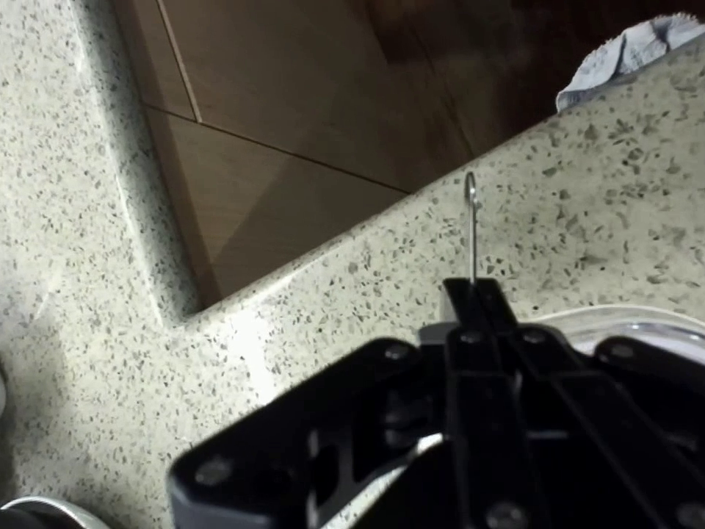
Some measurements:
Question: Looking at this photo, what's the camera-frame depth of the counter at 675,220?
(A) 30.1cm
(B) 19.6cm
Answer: B

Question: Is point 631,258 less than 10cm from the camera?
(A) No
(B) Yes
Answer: A

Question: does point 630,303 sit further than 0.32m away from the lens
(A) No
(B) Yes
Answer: A

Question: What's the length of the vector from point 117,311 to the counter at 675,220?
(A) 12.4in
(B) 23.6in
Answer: A

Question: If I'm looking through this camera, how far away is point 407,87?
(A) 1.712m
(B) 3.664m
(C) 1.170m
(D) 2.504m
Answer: C

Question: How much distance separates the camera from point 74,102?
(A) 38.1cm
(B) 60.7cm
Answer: A

